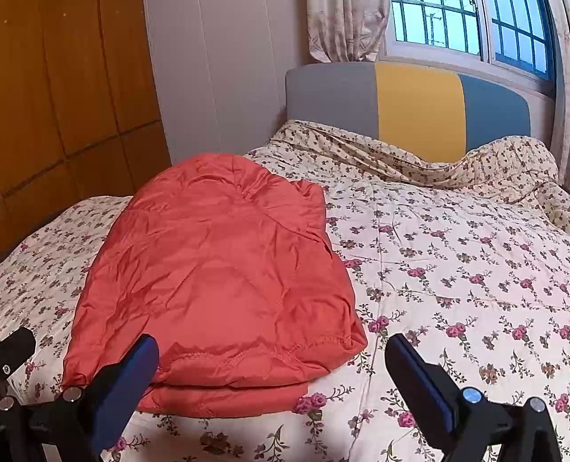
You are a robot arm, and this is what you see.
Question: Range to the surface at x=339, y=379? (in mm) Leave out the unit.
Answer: 222

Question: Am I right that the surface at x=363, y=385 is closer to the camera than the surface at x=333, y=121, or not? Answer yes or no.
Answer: Yes

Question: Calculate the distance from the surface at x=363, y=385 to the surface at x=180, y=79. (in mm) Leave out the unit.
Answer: 1811

